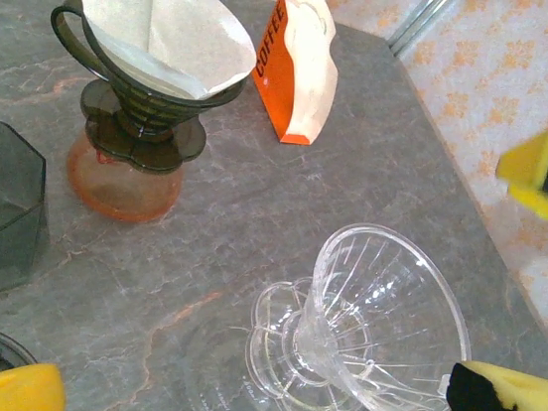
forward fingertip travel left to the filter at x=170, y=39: 23 centimeters
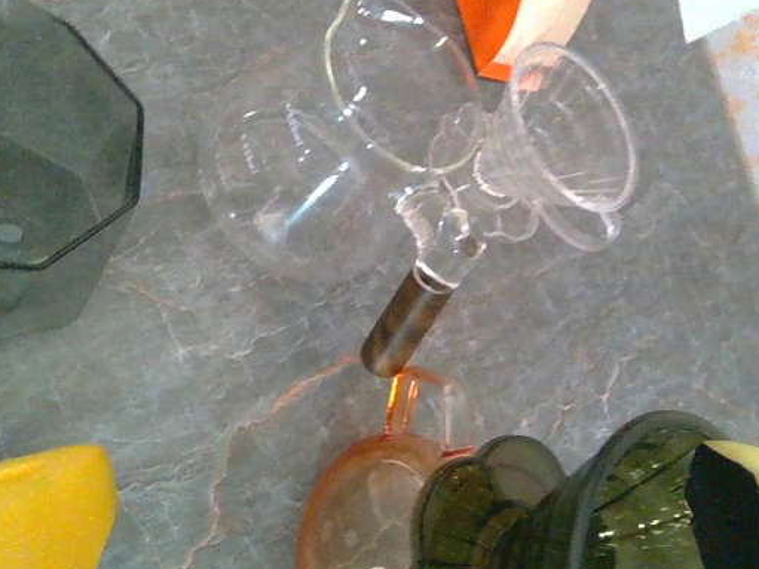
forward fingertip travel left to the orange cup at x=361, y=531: 12 centimeters
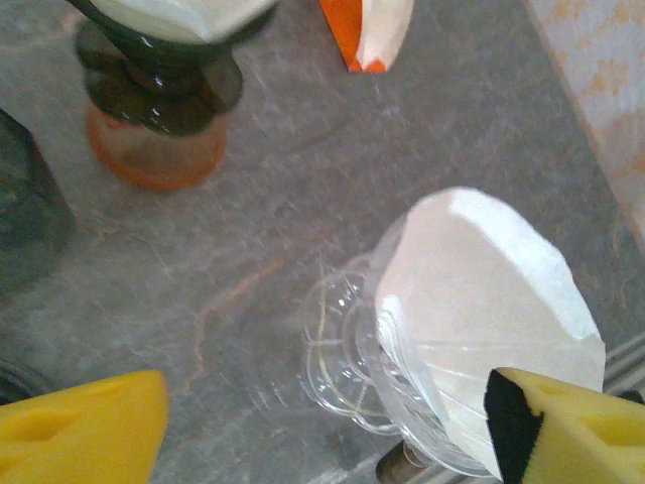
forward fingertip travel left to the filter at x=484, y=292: 8 centimeters
